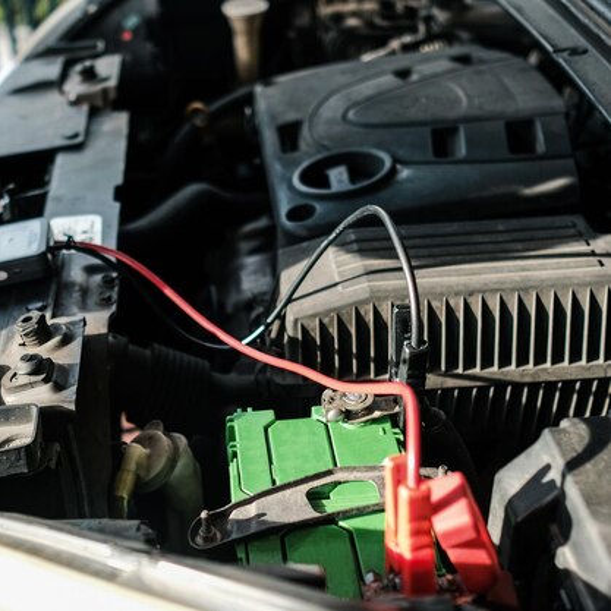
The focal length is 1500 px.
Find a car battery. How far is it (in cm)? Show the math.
Position in the image: (302, 459)
Edges: (267, 410), (361, 595)
Span in the image = sqrt((361 - 267)^2 + (595 - 410)^2) = 208 px
Real span ≈ 21.0 cm
Distance = focal length * real span / span in the image = 1500 * 21.0 / 208 = 151.4 cm
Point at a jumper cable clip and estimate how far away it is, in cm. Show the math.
Position in the image: (441, 522)
Edges: (386, 460), (481, 592)
Span in the image = sqrt((481 - 386)^2 + (592 - 460)^2) = 163 px
Real span ≈ 14.0 cm
Distance = focal length * real span / span in the image = 1500 * 14.0 / 163 = 128.8 cm
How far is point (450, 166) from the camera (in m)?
1.842
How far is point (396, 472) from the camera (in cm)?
127.8
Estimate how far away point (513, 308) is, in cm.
164.2
